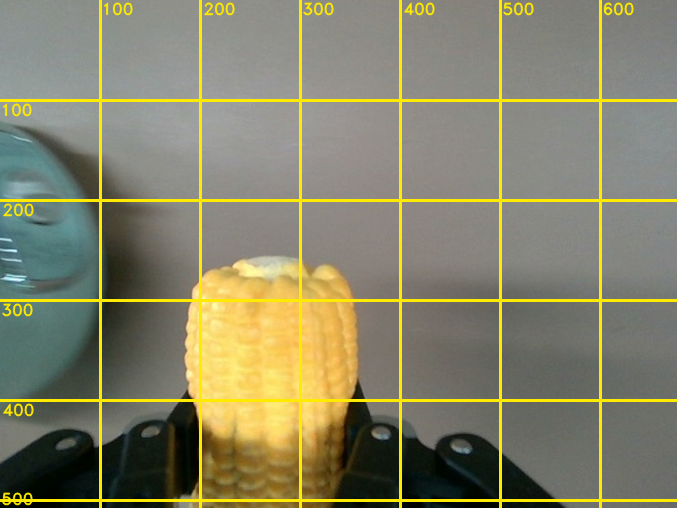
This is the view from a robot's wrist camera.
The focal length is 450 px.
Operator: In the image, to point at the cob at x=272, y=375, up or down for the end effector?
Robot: Up.
